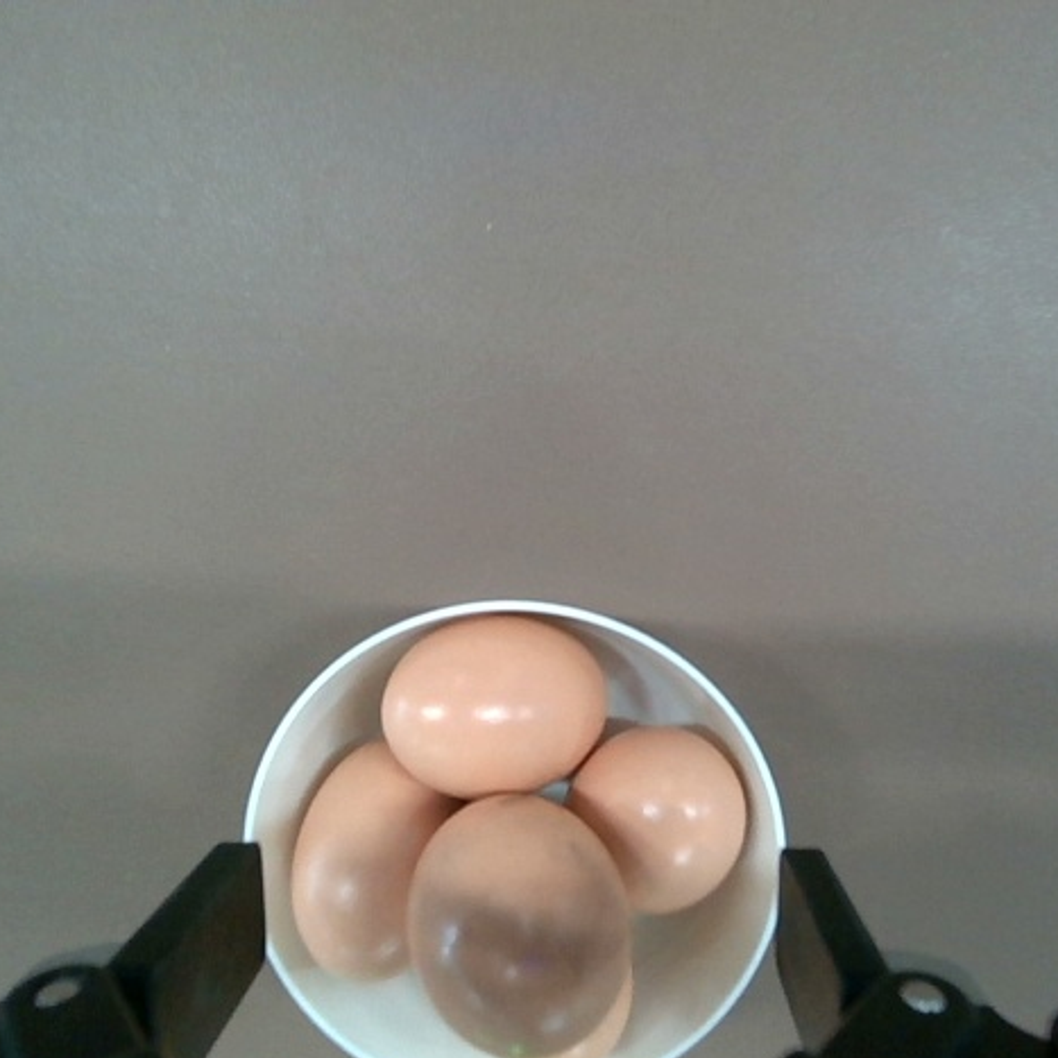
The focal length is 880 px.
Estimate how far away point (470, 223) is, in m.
0.218
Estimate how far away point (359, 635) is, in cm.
23.2
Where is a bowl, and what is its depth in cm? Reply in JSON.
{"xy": [726, 961], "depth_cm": 20.2}
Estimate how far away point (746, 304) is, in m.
0.220
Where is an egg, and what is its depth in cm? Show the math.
Pixel: (497, 701)
Opposite edges: (381, 722), (605, 687)
Span in the image = √((605 − 381)² + (722 − 687)²) = 227 px
Actual span ≈ 5.2 cm
Depth = focal length × actual span ÷ span in the image = 880 × 5.2 ÷ 227 = 20.2 cm
